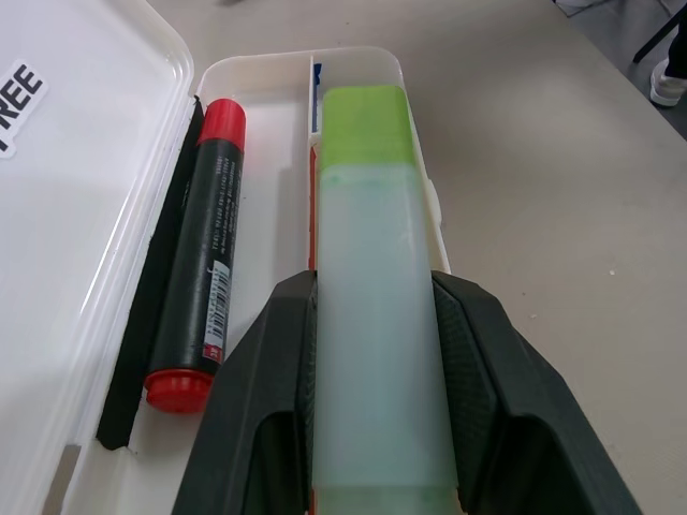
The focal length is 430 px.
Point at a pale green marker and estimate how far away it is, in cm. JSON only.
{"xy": [382, 460], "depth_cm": 7.1}
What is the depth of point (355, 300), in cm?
8.7
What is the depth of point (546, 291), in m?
0.128
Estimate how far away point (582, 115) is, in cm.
18.1
